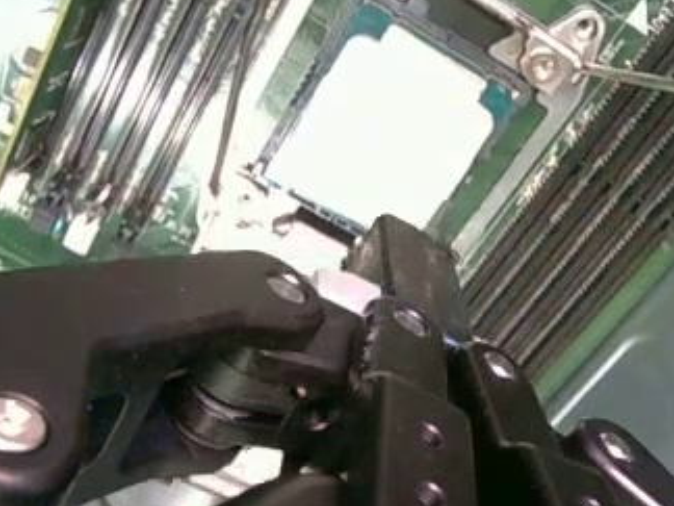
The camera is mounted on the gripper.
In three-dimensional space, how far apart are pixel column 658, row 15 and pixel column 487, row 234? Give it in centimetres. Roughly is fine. Between pixel column 658, row 15 and pixel column 487, row 234, the distance is 7 cm.
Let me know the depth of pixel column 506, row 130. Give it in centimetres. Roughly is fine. The distance between the lens and pixel column 506, row 130 is 22 cm.
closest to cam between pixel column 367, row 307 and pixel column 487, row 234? When pixel column 367, row 307 and pixel column 487, row 234 are compared by distance to the camera, the closer is pixel column 367, row 307.
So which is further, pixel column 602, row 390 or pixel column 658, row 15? Between pixel column 602, row 390 and pixel column 658, row 15, the more distant from the lens is pixel column 602, row 390.
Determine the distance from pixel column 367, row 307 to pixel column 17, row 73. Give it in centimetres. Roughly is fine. distance from pixel column 367, row 307 to pixel column 17, row 73 is roughly 14 cm
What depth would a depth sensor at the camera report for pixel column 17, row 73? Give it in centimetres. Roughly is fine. The image puts pixel column 17, row 73 at a depth of 22 cm.
